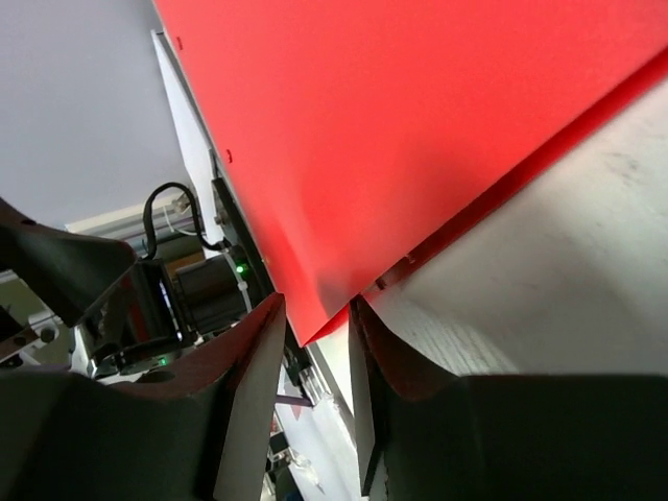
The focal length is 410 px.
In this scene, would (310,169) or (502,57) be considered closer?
(502,57)

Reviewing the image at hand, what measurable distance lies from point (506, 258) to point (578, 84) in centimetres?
3.8

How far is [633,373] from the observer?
71mm

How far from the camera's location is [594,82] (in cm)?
5.9

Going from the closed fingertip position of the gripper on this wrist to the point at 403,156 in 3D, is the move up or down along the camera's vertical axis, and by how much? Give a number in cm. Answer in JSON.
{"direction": "up", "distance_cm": 4.2}

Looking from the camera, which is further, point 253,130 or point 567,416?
point 253,130

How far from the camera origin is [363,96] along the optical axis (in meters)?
0.110

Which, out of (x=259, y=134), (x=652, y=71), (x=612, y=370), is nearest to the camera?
(x=652, y=71)

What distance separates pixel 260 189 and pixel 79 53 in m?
0.374

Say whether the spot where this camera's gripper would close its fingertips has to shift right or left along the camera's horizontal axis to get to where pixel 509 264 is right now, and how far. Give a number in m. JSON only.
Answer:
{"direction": "right", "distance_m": 0.045}

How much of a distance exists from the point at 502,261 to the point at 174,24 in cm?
26.0

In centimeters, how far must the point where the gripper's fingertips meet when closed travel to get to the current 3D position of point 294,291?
6.4

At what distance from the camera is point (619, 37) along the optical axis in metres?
0.055

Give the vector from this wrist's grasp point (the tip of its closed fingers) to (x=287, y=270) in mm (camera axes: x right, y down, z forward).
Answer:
(-18, -9, 62)

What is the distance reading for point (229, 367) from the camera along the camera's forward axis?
0.261 ft

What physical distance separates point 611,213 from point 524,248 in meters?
0.020

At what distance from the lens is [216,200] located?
397mm

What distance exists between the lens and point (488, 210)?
0.089 m

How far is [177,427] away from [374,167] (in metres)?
0.088

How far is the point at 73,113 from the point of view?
19.10 inches

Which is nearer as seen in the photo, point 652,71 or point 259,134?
point 652,71

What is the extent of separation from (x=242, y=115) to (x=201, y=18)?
0.059 metres

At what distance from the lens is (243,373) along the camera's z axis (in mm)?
82

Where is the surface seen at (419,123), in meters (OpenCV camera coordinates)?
(0.020, -0.031, 0.095)

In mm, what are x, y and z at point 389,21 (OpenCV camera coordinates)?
(13, -53, 92)

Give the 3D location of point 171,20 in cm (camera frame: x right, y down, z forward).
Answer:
(-10.5, -15.2, 26.0)

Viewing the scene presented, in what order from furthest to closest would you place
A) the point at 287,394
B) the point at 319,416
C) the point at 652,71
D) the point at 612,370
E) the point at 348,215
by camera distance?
the point at 287,394 > the point at 319,416 > the point at 348,215 > the point at 612,370 > the point at 652,71
